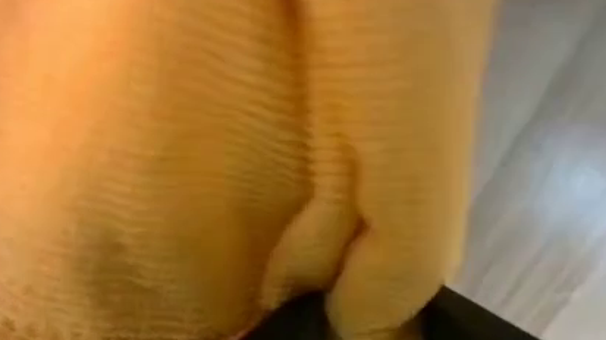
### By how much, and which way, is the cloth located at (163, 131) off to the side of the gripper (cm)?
left: 3.8 cm

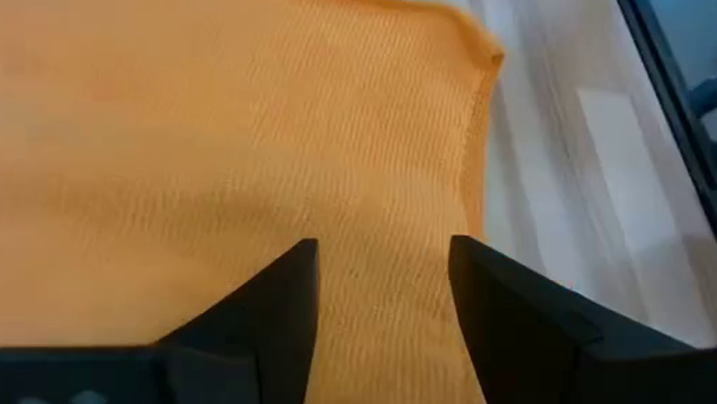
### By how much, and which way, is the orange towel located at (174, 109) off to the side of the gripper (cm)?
left: 6.3 cm

